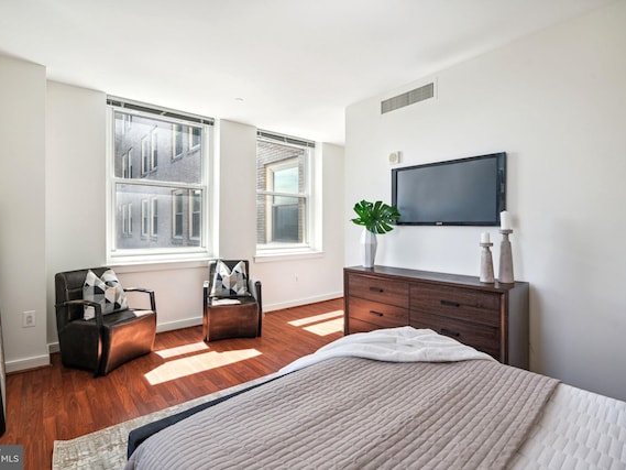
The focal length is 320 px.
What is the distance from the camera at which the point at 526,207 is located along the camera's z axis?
2.54 metres

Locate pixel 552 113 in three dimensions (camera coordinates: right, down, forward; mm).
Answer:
(1736, -878, 2419)

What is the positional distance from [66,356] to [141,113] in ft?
8.73

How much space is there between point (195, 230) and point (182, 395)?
7.54 feet

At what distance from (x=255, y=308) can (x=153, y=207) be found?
5.81ft

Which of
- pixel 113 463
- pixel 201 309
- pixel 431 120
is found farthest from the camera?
pixel 201 309

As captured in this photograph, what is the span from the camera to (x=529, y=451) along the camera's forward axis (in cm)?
99

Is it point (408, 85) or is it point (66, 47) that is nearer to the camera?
point (66, 47)

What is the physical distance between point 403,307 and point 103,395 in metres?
2.44

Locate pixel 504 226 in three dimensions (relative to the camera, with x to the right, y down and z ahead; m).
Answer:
(1.43, -0.07, 2.48)

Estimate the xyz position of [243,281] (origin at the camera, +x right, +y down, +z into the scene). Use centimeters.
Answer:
(-83, 55, 379)

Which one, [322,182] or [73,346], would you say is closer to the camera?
[73,346]

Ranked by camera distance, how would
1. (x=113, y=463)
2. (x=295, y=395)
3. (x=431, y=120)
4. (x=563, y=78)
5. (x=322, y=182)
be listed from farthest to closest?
(x=322, y=182) → (x=431, y=120) → (x=563, y=78) → (x=113, y=463) → (x=295, y=395)

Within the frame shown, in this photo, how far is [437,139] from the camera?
306cm

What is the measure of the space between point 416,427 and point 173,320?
3.49 m

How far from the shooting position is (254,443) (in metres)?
0.93

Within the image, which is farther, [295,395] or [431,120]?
[431,120]

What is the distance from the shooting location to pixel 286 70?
2.95m

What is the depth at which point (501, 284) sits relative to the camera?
7.95ft

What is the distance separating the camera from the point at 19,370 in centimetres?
265

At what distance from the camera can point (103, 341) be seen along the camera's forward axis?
259 centimetres

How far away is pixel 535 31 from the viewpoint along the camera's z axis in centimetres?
246

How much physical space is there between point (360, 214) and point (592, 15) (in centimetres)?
215
